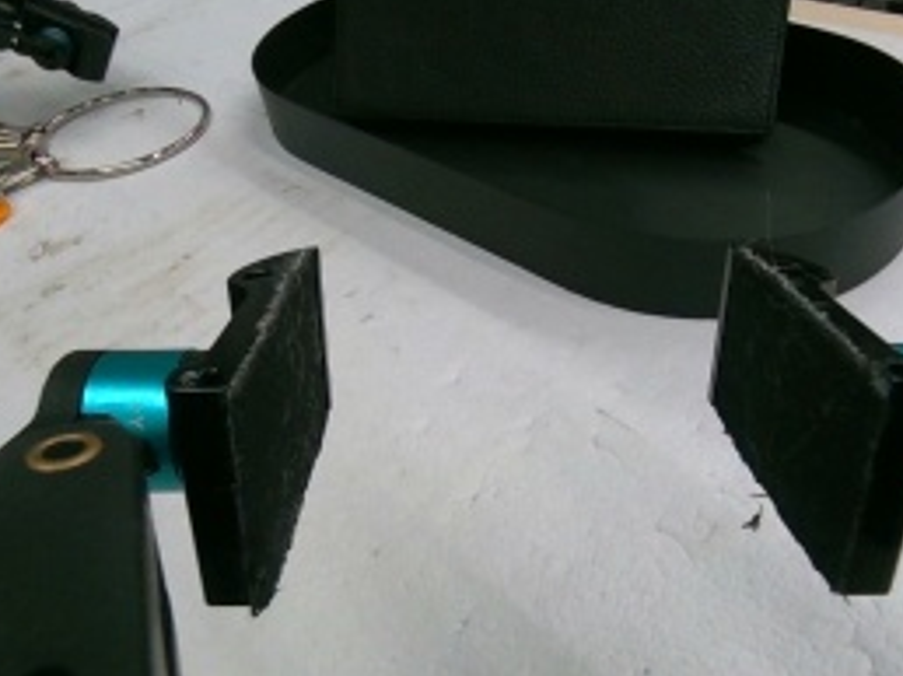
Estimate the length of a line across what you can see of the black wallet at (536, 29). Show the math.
Physical size: about 18.0 cm
Edge pixels: (337, 29), (782, 29)
Size in the image = 782 - 337 = 445 px
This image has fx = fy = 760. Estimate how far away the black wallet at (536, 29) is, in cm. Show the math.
Distance from the camera = focal length * physical size / size in the image = 760 * 18.0 / 445 = 30.7 cm
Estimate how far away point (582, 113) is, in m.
0.30
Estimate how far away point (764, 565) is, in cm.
17.1
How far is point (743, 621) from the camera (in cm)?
16.1
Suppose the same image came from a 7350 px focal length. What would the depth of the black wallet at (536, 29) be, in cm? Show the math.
Distance from the camera = focal length * physical size / size in the image = 7350 * 18.0 / 445 = 297.3 cm
